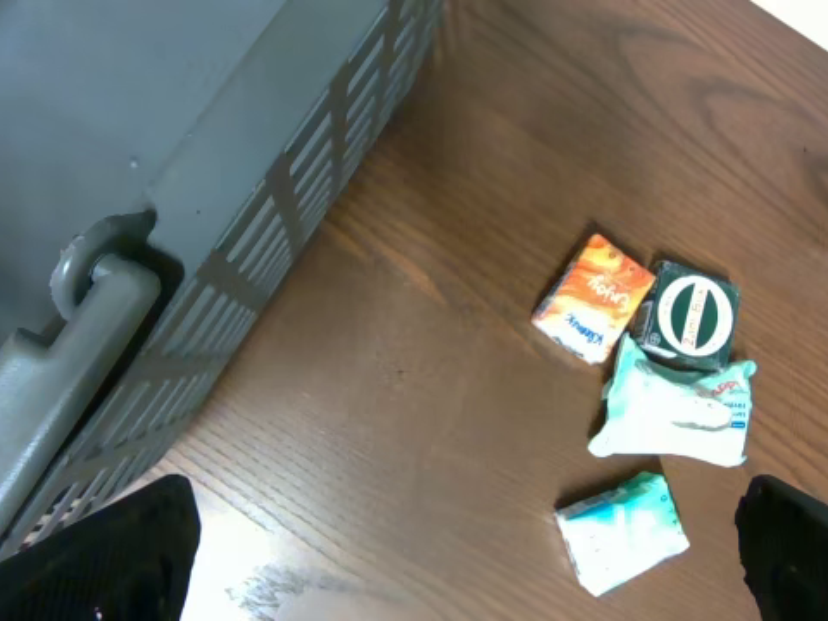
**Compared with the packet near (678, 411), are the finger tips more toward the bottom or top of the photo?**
Bottom

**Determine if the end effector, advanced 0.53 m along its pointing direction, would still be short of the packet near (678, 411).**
No

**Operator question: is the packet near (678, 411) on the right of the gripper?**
Yes

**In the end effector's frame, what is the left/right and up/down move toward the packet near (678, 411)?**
0.141 m to the right / 0.147 m down

